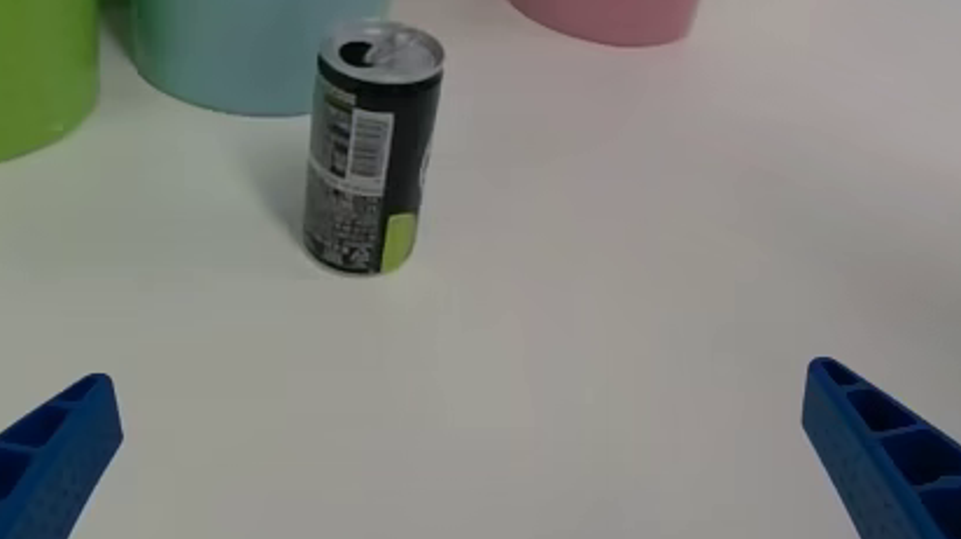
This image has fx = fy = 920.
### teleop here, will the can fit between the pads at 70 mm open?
yes

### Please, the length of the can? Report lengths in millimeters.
~112 mm

